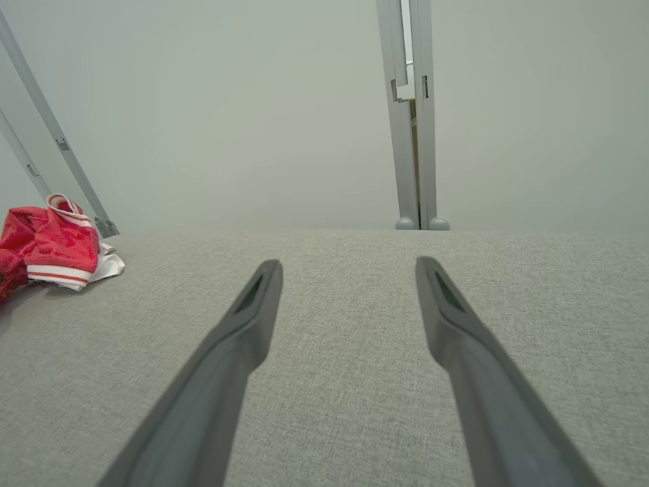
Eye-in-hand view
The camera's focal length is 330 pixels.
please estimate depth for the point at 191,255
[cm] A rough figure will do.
Roughly 43 centimeters.
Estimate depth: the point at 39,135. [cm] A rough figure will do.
Roughly 97 centimeters.
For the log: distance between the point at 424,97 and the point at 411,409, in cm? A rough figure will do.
I'd say 53 centimeters.
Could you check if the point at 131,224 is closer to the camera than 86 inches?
yes
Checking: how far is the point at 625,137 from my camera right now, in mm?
The depth is 475 millimeters.
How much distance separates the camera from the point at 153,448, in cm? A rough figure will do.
I'd estimate 6 centimeters.
